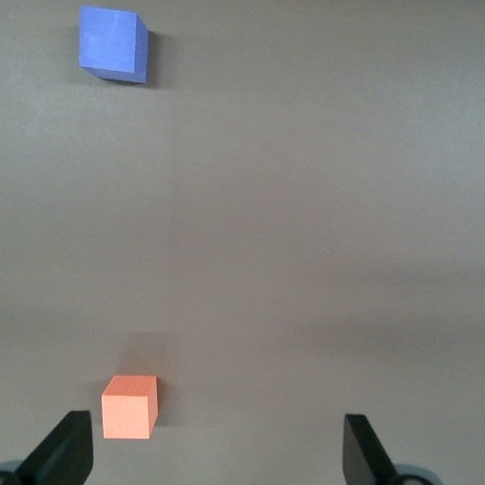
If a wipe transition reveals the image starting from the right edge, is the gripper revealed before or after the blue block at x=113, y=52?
Before.
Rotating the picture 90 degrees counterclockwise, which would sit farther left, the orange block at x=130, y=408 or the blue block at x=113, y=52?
The blue block.
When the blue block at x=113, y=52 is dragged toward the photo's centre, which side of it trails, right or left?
Left.
